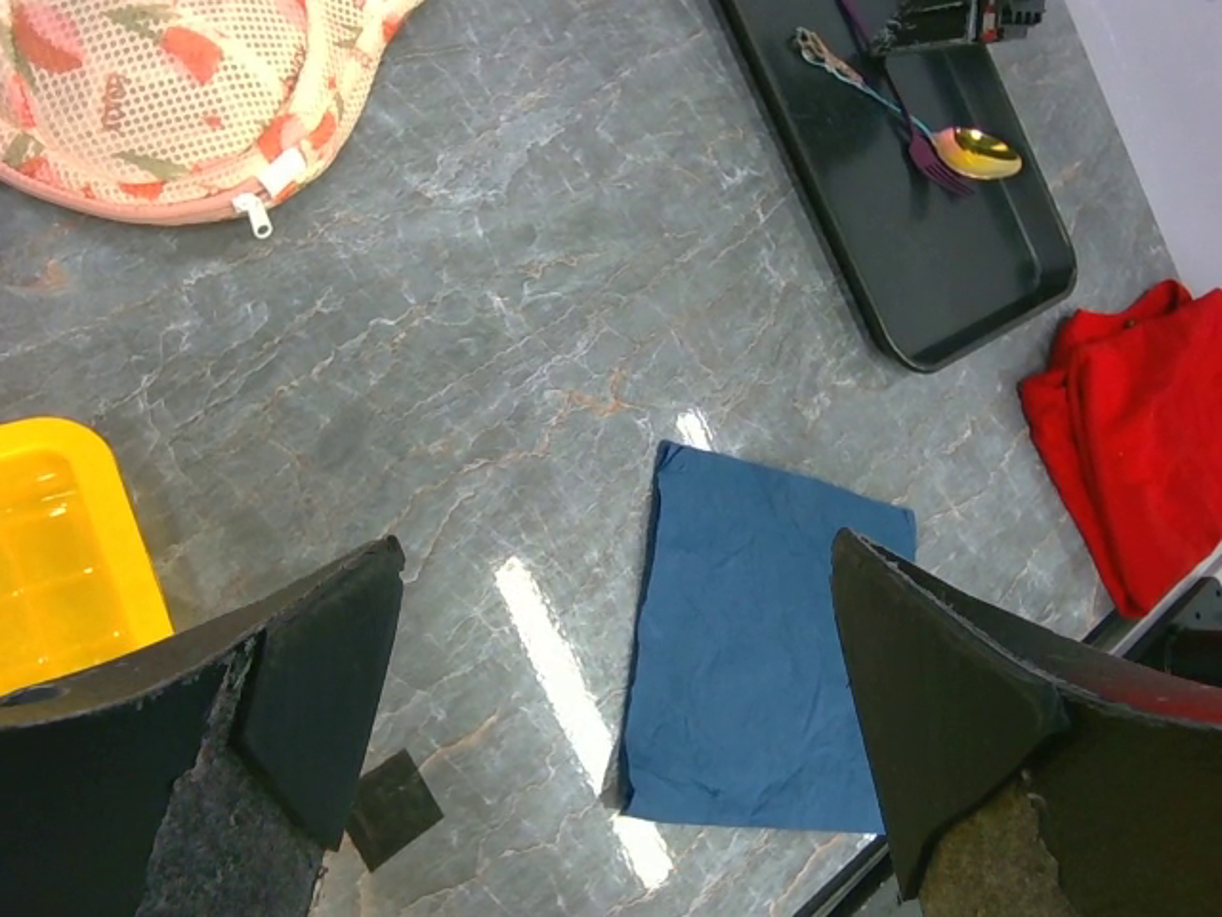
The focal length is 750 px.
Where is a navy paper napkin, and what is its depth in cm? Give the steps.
Pixel: (739, 725)
Edges: (748, 826), (787, 475)
Size in the image = √((787 - 748)² + (826 - 475)²) = 353 px
Real size ≈ 19.8 cm
Depth = focal length × real size / size in the image = 750 × 19.8 / 353 = 42.1 cm
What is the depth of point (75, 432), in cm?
25.0
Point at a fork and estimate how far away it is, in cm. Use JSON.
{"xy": [923, 153], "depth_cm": 56.1}
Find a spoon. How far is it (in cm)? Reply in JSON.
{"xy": [982, 157], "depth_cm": 55.4}
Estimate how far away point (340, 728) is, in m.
0.12
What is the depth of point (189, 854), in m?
0.08
